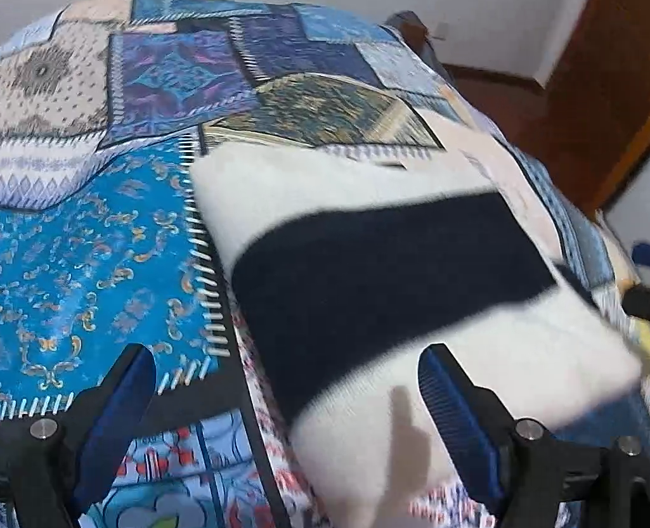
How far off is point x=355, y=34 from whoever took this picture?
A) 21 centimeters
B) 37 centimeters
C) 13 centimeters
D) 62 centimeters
D
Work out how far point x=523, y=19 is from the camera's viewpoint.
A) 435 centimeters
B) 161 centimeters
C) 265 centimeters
B
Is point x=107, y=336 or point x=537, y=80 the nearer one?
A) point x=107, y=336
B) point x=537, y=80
A
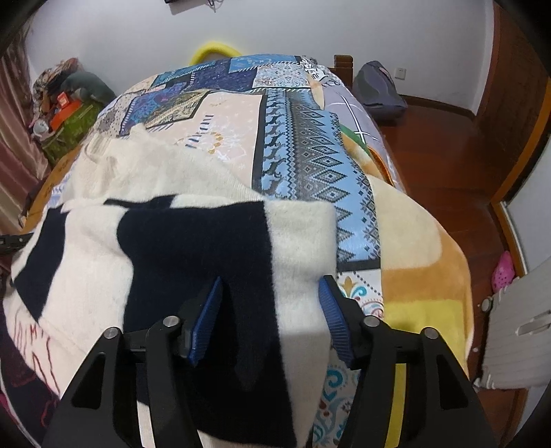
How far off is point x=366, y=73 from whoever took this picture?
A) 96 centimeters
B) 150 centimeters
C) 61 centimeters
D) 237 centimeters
A
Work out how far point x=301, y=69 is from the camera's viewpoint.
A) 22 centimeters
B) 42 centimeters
B
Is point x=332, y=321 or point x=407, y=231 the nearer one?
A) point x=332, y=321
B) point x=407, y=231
A
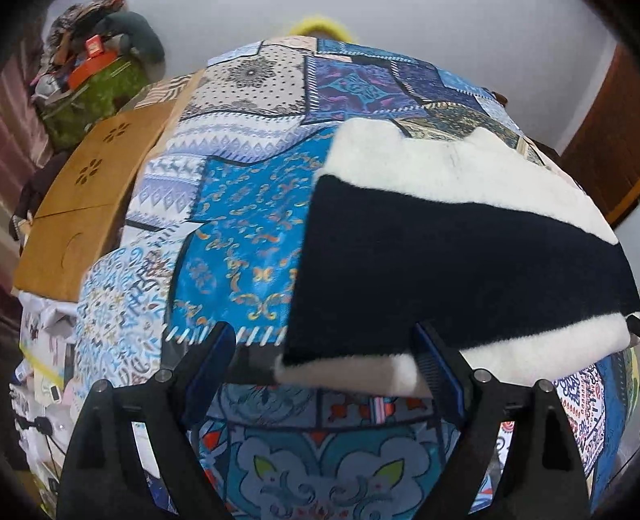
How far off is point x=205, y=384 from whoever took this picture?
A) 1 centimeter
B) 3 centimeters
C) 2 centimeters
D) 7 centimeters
D
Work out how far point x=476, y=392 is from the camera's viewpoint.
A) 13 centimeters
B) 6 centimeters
B
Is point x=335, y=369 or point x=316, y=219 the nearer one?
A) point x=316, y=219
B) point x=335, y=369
B
